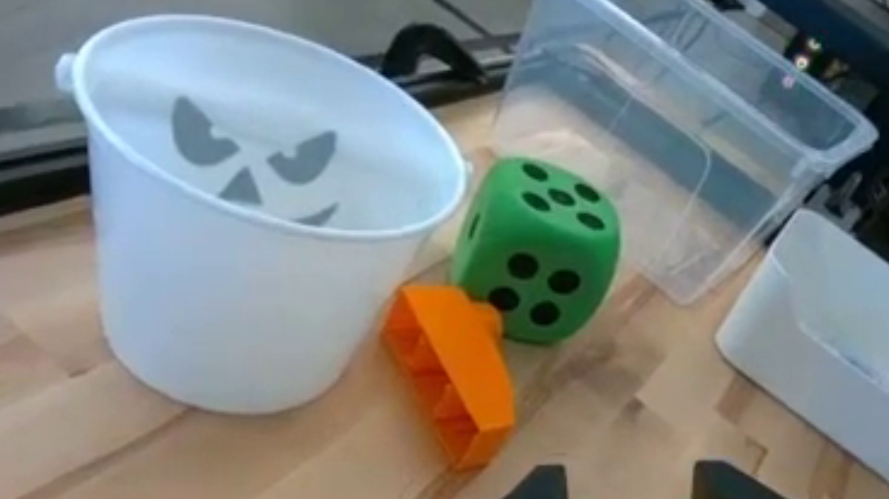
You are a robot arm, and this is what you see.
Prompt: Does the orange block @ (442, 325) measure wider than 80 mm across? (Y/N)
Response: N

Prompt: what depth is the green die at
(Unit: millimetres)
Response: 421 mm

